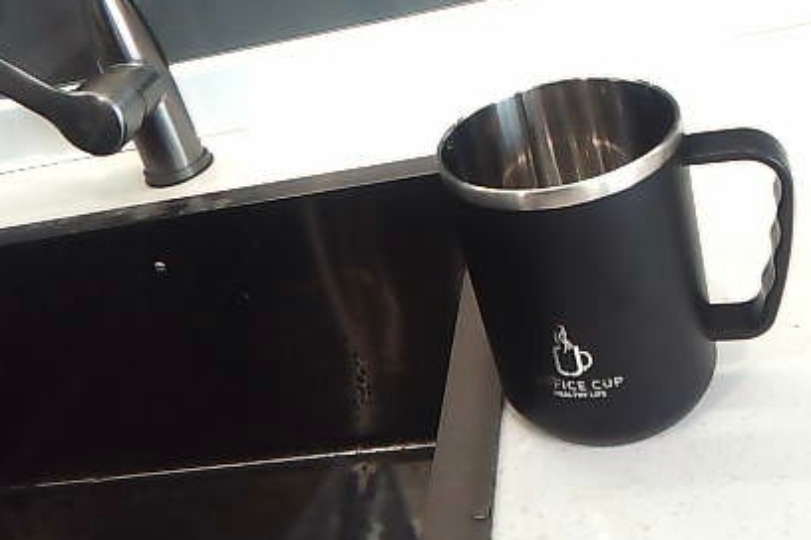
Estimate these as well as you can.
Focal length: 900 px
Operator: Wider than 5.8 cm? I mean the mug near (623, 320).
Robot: Yes
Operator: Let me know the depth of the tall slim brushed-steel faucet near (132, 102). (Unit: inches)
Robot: 22.0 in
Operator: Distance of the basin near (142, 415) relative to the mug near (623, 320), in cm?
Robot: 45.0 cm
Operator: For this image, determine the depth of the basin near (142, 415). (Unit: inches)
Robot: 24.7 in
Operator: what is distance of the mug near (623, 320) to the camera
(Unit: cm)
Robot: 29.0 cm
